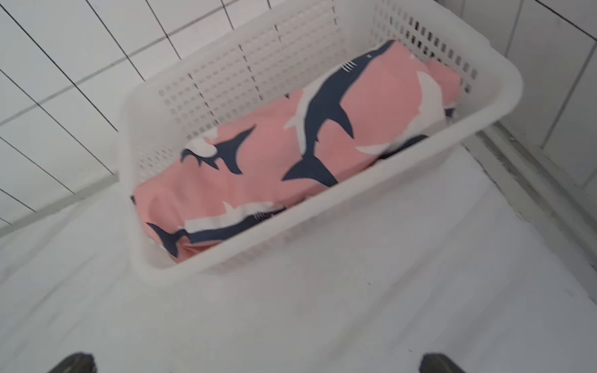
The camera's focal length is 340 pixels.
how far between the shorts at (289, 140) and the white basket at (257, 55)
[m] 0.175 m
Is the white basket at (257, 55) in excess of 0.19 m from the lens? yes
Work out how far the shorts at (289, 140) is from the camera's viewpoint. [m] 0.327 m
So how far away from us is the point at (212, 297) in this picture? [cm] 36.5 cm
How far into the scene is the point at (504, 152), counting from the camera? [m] 0.384 m
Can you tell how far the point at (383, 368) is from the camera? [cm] 29.6 cm
